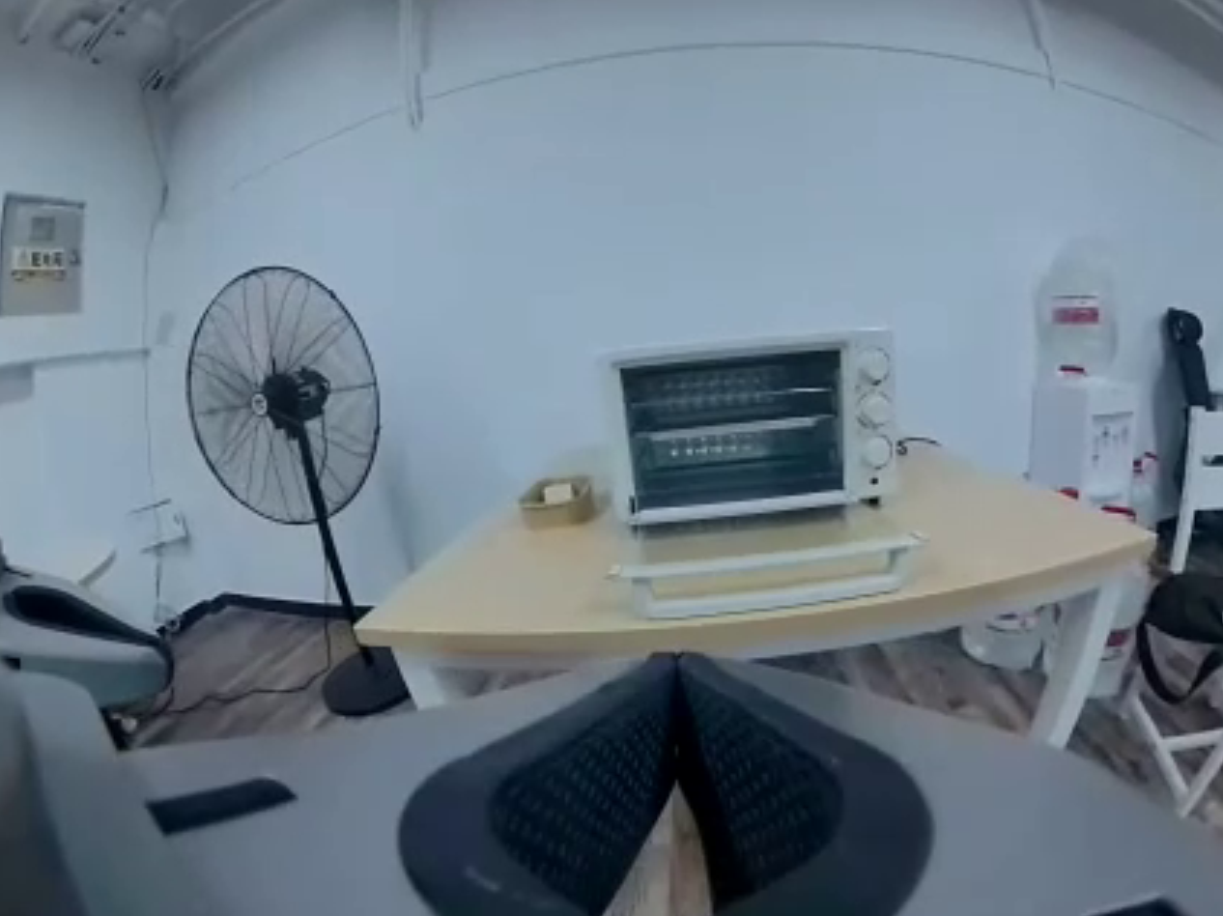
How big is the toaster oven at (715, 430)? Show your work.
Real size ~ 40.5 cm
Edge pixels: (614, 440), (894, 415)
Size in the image = sqrt((894 - 614)**2 + (440 - 415)**2) = 281 px
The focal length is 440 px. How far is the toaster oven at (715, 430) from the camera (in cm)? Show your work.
Distance from the camera = focal length * real size / size in the image = 440 * 40.5 / 281 = 63.4 cm
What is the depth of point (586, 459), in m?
1.199
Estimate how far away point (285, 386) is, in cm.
105.9
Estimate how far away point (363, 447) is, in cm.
117.1
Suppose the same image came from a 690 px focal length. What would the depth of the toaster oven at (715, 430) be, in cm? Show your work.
Distance from the camera = focal length * real size / size in the image = 690 * 40.5 / 281 = 99.4 cm
